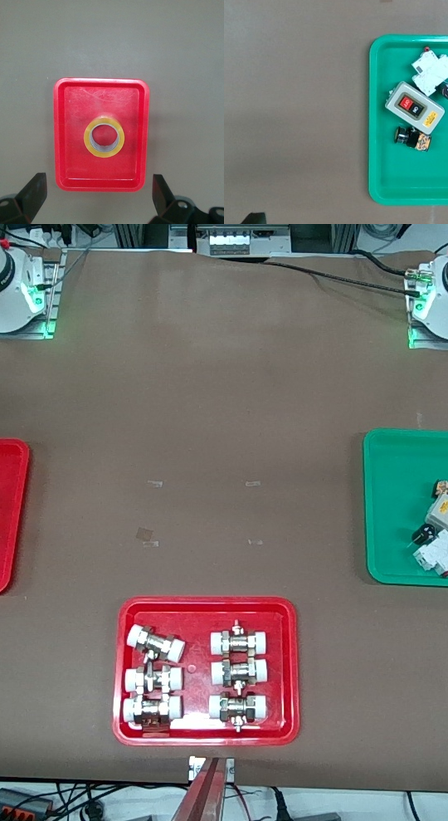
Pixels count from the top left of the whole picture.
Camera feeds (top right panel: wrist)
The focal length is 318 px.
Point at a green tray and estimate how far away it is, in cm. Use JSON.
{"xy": [387, 176], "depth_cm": 63.9}
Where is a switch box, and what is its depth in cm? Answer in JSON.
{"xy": [414, 107], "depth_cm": 56.9}
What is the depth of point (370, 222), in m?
0.656
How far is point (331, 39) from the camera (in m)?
0.604
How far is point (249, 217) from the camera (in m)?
0.142
